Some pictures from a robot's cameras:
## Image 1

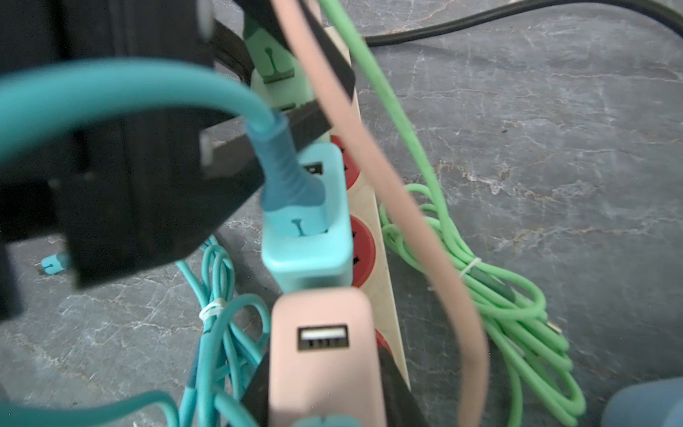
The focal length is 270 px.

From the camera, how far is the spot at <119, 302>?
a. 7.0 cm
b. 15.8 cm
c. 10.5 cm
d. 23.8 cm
b. 15.8 cm
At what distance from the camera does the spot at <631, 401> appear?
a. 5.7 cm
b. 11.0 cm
b. 11.0 cm
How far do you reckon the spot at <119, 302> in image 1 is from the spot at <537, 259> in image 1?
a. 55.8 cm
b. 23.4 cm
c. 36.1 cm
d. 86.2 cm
b. 23.4 cm
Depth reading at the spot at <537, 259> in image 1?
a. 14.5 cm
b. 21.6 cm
a. 14.5 cm
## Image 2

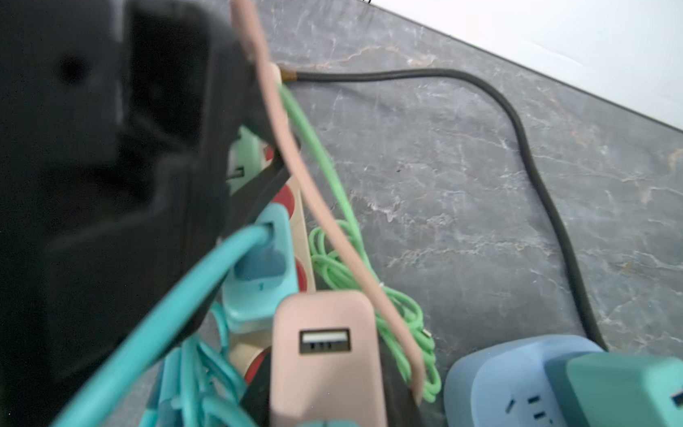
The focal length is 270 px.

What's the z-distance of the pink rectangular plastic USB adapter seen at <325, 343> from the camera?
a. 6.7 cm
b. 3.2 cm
a. 6.7 cm
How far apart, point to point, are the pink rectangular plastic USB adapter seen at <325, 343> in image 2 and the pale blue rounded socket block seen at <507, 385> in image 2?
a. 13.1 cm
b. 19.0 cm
a. 13.1 cm
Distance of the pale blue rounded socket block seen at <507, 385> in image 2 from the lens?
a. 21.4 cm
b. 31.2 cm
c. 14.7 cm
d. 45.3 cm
c. 14.7 cm
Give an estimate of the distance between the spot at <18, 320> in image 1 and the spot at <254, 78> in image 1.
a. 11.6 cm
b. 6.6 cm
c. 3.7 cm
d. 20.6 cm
d. 20.6 cm
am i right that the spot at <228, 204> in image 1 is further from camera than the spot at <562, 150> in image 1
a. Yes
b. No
b. No
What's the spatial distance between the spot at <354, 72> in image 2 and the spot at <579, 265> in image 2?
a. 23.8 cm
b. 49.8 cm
a. 23.8 cm
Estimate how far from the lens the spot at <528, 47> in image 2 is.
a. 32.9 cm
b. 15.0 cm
a. 32.9 cm
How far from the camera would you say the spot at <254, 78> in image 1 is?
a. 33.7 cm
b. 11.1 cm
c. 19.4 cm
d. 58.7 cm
b. 11.1 cm
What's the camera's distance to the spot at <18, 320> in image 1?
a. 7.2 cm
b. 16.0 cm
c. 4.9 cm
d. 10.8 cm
b. 16.0 cm
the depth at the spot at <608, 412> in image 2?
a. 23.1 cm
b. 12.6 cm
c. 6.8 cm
b. 12.6 cm
